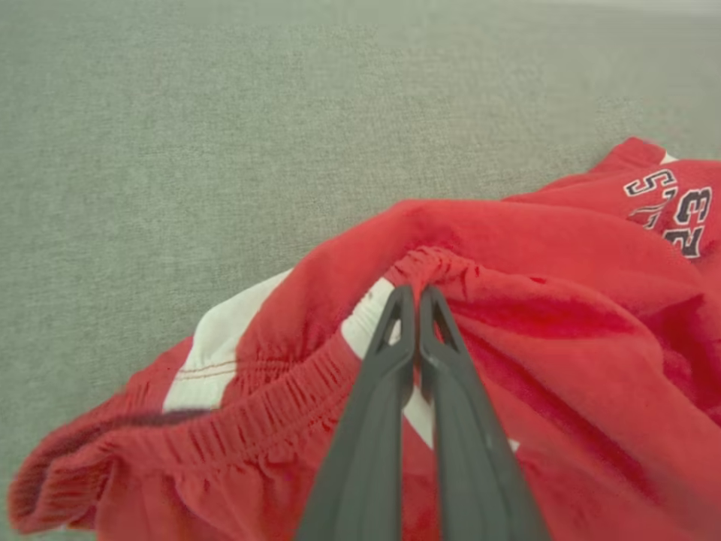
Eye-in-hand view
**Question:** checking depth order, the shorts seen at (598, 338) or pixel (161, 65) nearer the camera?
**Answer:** the shorts seen at (598, 338)

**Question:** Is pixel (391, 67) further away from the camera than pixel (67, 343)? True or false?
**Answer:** true

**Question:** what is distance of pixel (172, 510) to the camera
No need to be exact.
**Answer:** 118 mm

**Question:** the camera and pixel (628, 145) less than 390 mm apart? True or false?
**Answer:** true

